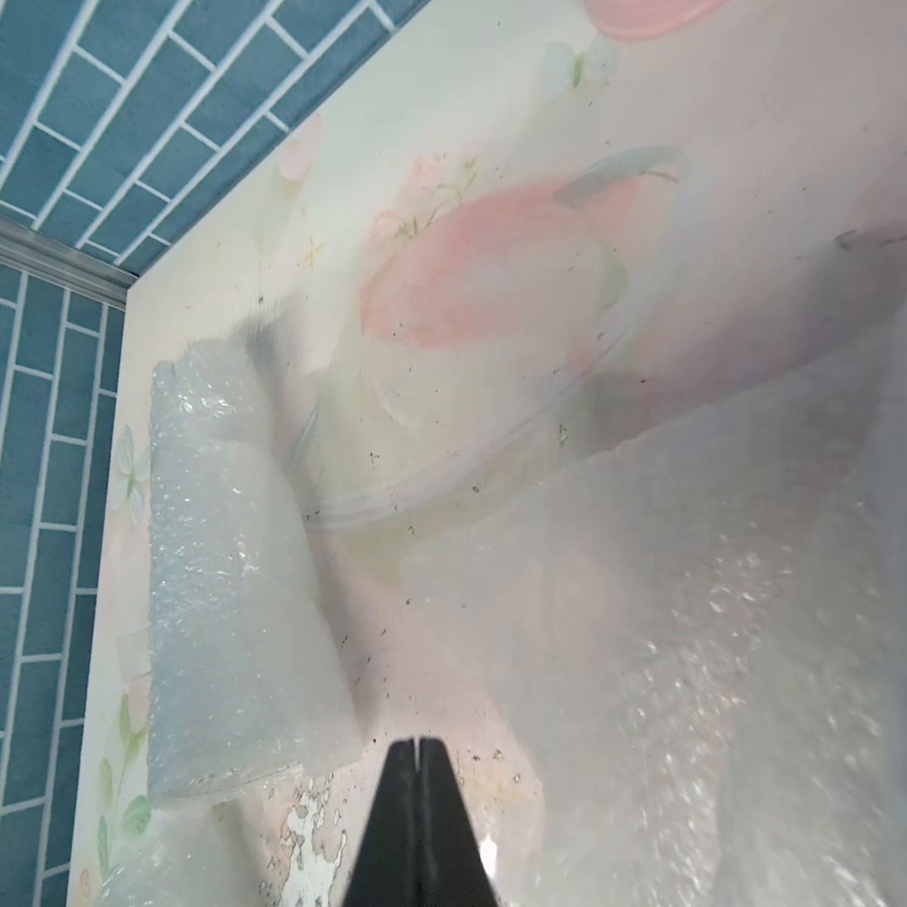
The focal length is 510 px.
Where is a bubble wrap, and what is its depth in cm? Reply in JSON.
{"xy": [250, 694], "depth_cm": 21.8}
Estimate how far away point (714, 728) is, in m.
0.170
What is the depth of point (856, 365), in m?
0.163
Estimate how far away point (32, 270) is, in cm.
57.6
